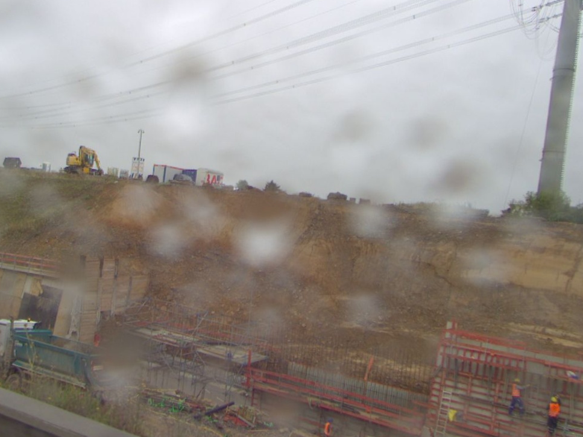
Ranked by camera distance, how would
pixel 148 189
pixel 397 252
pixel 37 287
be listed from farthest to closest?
pixel 148 189, pixel 397 252, pixel 37 287

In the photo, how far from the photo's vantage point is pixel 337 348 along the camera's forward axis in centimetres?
4663

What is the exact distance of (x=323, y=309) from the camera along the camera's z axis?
169ft

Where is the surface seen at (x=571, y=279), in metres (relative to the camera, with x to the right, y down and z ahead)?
(22.76, 4.91, 53.15)

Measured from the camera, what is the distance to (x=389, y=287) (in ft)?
184

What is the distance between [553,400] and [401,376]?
11.4 metres

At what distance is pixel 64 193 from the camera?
66.6m

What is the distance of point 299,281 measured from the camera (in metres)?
55.7

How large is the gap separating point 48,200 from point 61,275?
73.1 ft

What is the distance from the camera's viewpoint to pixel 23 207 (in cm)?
6600

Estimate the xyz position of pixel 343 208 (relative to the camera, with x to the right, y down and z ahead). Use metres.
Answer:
(5.37, -0.94, 65.40)

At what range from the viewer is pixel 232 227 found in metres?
65.5

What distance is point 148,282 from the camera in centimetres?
5628

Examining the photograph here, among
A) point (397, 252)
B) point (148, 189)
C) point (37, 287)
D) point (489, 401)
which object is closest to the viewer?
point (489, 401)

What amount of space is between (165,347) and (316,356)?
37.0 feet

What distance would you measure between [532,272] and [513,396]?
25.5 m

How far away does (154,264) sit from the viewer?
57377mm

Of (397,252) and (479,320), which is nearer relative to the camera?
(479,320)

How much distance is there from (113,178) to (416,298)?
39.5 metres

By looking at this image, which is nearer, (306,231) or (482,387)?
(482,387)

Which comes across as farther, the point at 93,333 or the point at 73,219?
the point at 73,219

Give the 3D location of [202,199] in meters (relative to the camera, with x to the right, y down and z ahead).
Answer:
(-10.50, -2.21, 69.37)

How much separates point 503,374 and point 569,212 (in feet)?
130
